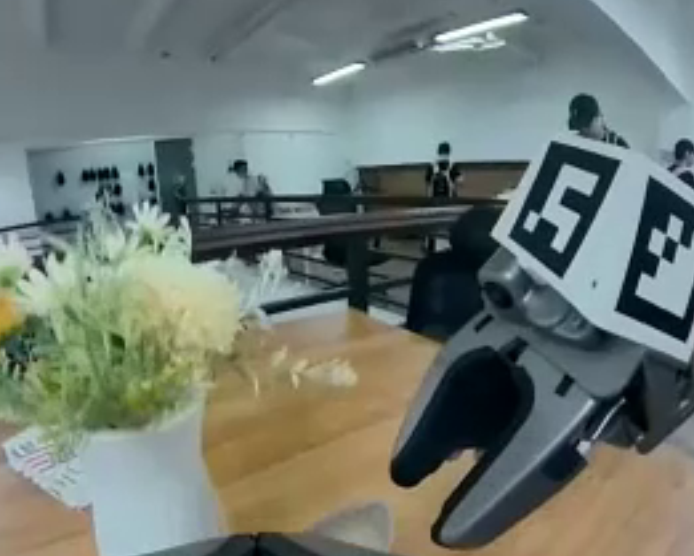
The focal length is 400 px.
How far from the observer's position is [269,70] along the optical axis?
721.1 cm

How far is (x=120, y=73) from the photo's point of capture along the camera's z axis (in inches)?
221.53

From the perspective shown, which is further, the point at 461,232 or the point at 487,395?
the point at 461,232

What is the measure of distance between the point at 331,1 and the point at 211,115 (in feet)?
9.621

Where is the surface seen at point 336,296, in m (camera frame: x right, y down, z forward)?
(-0.033, 0.061, 1.345)

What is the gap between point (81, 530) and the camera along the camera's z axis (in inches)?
12.63

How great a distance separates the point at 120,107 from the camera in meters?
5.767

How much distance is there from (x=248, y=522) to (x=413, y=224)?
1.183 m

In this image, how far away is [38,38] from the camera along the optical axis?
14.112ft

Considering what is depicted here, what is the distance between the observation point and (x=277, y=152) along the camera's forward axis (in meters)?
7.570

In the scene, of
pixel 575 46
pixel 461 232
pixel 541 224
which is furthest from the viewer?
pixel 575 46

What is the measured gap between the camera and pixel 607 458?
52.8 centimetres

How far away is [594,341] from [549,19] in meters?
6.978

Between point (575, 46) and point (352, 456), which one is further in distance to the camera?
point (575, 46)

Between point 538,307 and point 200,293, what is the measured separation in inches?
6.14

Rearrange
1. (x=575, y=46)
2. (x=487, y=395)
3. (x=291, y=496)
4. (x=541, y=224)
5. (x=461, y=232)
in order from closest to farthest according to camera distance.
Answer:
(x=541, y=224) < (x=487, y=395) < (x=291, y=496) < (x=461, y=232) < (x=575, y=46)

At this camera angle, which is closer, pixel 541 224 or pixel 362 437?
pixel 541 224

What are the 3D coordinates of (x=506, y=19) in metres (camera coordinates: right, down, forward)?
(2.032, -3.140, 4.653)

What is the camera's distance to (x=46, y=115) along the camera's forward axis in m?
4.995

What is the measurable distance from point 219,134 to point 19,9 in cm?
377.8

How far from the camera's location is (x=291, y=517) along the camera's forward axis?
1.301 ft

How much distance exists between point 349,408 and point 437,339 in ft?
1.876

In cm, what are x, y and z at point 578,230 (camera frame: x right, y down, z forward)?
(9.1, -2.0, 15.6)
